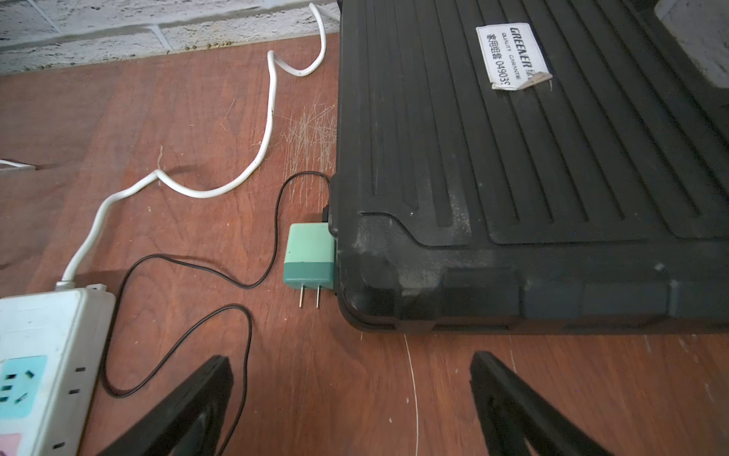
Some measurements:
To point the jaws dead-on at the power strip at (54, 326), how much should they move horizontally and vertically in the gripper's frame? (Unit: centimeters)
21.7 cm to the left / 5.4 cm down.
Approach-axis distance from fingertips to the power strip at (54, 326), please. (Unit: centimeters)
6.9 cm.
